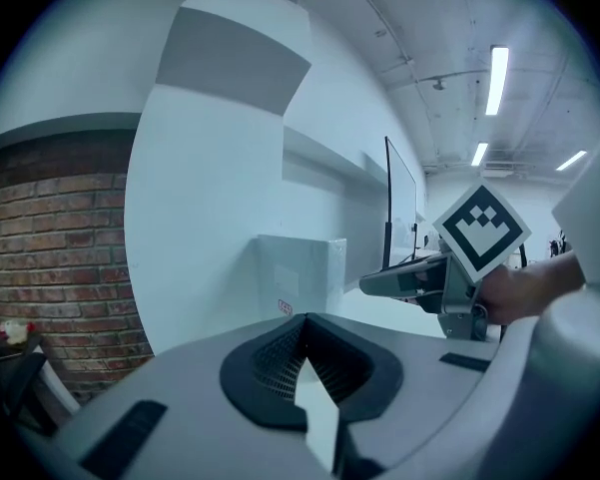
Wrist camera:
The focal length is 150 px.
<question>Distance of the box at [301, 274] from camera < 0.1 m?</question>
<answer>No.</answer>
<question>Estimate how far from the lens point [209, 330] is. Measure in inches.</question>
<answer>13.3 in.</answer>
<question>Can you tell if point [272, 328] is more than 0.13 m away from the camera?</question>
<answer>No.</answer>
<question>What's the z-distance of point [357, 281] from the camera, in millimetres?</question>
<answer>1263 mm.</answer>
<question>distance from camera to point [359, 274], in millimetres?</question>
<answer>1273 mm.</answer>
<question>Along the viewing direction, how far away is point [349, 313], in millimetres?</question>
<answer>569 mm.</answer>
